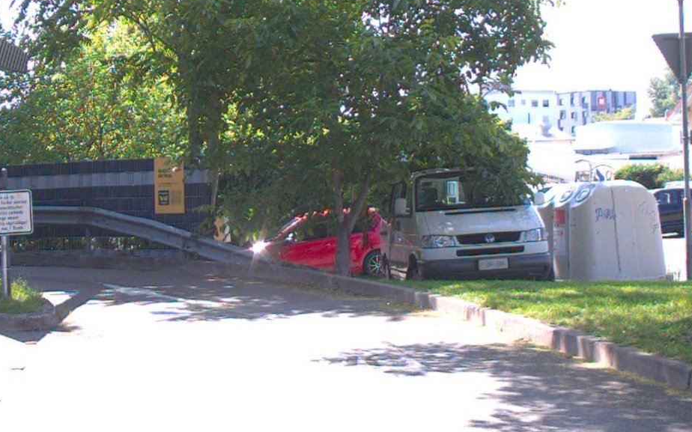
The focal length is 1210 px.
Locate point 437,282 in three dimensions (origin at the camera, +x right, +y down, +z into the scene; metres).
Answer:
(1.08, 0.74, 14.52)

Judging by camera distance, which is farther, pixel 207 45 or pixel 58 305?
pixel 207 45

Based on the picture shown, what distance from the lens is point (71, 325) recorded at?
41.3ft

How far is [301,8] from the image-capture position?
16.5 meters

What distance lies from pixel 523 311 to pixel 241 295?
4.63 m

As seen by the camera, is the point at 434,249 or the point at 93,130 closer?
the point at 434,249

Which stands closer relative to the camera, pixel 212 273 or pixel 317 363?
pixel 317 363

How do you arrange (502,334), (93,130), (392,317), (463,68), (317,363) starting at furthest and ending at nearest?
(93,130), (463,68), (392,317), (502,334), (317,363)

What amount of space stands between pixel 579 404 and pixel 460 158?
365 inches

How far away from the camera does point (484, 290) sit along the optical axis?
13.1 metres

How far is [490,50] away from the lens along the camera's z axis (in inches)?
690

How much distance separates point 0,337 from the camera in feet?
38.7

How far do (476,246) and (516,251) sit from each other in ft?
1.71

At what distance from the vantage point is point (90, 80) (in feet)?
81.4

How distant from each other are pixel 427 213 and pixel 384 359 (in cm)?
740

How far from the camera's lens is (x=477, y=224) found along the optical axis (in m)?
16.5

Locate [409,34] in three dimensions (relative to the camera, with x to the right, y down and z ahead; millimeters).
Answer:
(931, -2554, 17921)

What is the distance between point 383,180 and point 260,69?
3229 mm

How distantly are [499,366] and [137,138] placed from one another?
1801 centimetres

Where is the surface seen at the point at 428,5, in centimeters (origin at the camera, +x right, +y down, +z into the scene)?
(124, -303, 1828)

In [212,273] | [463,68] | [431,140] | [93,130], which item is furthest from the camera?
[93,130]

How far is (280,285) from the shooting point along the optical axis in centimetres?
1584

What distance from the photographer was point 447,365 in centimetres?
945
